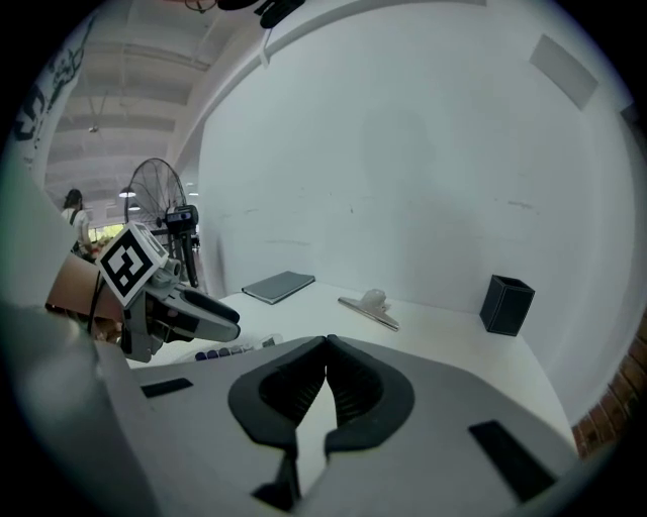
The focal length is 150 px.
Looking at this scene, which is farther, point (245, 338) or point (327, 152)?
point (327, 152)

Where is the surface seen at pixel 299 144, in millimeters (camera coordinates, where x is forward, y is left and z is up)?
(538, 101, 463)

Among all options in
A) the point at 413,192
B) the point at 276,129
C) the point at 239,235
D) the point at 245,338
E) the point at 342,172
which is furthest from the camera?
the point at 239,235

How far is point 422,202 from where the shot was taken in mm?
364

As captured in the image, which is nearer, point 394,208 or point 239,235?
point 394,208

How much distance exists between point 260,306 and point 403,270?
0.431 meters

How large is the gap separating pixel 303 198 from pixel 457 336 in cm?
64.2

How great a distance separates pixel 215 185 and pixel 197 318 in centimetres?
129.2

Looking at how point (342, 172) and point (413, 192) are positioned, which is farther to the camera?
point (342, 172)

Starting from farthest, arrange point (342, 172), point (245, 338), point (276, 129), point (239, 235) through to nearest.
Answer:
1. point (239, 235)
2. point (276, 129)
3. point (342, 172)
4. point (245, 338)

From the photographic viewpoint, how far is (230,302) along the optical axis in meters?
0.420

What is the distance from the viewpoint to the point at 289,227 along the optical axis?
63.5cm

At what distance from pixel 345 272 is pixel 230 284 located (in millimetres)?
968

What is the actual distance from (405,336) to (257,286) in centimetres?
47.8

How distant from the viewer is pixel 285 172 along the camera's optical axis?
597 millimetres

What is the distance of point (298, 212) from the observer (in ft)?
1.947

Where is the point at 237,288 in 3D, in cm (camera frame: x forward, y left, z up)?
(101.1, 63.5, -22.2)

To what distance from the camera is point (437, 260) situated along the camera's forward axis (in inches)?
14.46

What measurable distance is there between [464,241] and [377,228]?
0.248 m

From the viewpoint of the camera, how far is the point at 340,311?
1.295 feet

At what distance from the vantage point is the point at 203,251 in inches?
52.63

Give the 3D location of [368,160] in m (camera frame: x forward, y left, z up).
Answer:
(0.418, -0.136, 0.304)

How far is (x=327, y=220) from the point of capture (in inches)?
20.94
